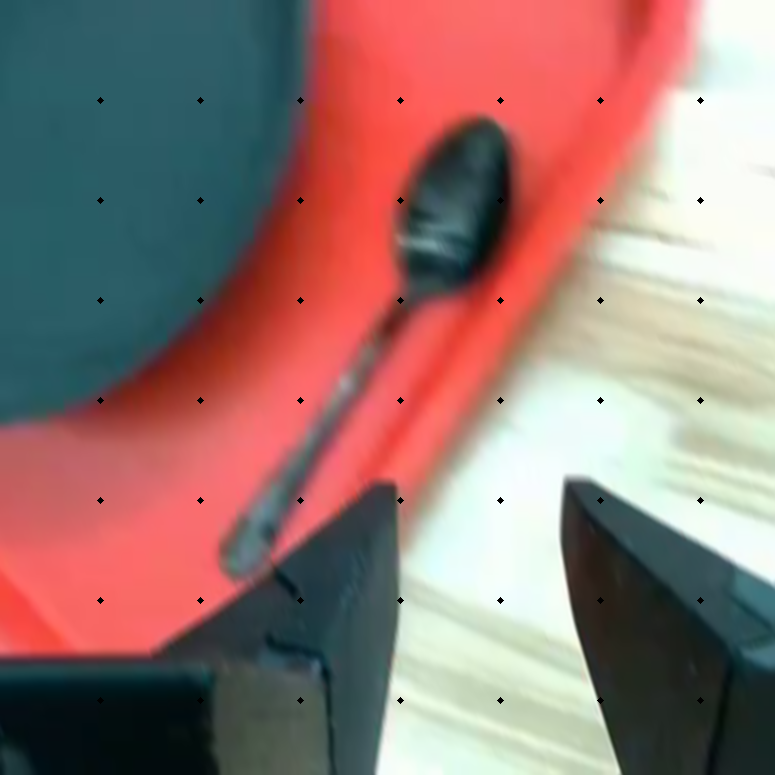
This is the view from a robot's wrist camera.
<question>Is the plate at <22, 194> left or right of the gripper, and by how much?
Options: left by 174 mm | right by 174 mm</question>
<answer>left by 174 mm</answer>
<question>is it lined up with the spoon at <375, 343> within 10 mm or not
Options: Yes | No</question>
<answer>No</answer>
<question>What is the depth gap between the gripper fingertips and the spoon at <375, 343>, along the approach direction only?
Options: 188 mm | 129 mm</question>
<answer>129 mm</answer>
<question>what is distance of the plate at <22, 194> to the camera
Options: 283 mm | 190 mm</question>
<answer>283 mm</answer>
